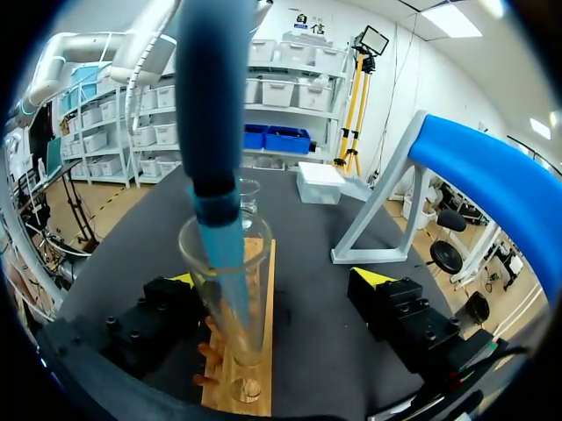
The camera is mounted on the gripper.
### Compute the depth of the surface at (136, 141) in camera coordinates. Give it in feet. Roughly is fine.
5 ft

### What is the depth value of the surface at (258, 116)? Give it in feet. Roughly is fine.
7 ft

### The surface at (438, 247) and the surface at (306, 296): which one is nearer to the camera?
the surface at (306, 296)

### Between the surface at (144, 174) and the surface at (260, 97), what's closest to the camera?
the surface at (260, 97)

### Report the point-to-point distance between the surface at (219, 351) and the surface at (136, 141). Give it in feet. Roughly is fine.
8 ft

